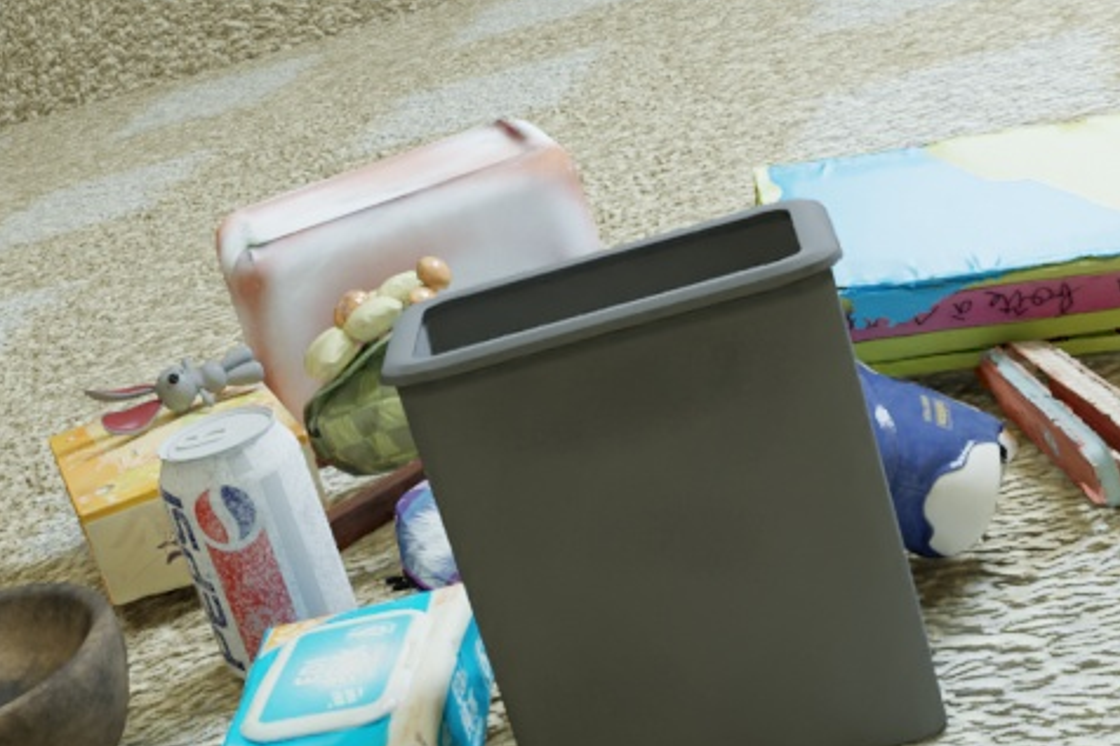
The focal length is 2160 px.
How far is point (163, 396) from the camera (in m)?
1.362
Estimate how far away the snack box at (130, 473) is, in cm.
136.4
